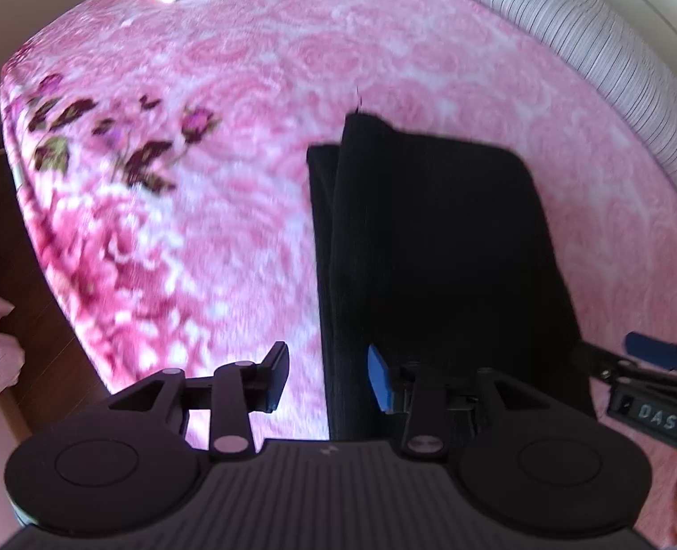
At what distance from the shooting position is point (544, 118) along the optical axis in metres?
0.360

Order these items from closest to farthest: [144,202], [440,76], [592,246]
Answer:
[144,202], [592,246], [440,76]

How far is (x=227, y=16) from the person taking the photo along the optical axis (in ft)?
1.097

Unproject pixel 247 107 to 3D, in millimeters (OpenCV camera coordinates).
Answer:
(-86, -160, 282)

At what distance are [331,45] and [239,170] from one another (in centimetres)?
22.4

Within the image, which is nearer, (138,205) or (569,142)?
(138,205)

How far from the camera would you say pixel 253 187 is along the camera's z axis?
25.6 cm

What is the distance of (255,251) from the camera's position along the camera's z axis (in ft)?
0.783

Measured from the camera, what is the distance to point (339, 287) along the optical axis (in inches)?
7.45

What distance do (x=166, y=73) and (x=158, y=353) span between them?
11.69 inches

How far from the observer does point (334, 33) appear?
35.1 cm

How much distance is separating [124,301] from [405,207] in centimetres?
21.0

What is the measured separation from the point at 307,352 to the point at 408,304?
0.077 meters

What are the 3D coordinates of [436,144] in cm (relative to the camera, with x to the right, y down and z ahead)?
(7.4, -9.8, 22.9)

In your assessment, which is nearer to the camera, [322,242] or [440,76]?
[322,242]

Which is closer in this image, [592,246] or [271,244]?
[271,244]

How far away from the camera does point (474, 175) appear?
0.228 meters

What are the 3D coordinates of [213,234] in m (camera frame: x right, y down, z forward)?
(-0.094, -0.030, 0.237)

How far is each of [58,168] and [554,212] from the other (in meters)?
0.520

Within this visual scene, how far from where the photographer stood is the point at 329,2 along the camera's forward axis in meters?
0.379

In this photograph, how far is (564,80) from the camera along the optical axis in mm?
400

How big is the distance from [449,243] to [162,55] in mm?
378

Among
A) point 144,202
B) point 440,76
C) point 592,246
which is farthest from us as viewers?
point 440,76
